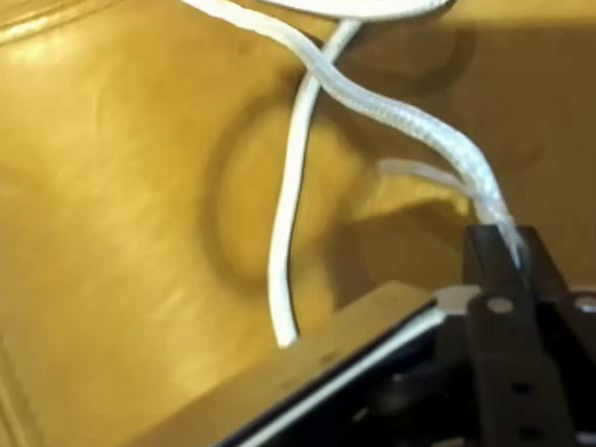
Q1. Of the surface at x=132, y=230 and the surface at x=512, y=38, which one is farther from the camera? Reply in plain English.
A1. It's the surface at x=132, y=230.

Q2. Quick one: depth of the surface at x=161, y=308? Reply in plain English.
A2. It's roughly 26.6 centimetres from the lens.

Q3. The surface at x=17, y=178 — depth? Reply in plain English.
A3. It's 27.1 centimetres away.

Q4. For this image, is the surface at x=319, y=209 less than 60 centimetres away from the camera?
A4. yes

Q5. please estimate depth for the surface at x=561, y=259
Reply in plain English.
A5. That's 23.6 centimetres.

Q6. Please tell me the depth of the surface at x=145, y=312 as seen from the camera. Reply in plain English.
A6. Looks like 26.7 centimetres.

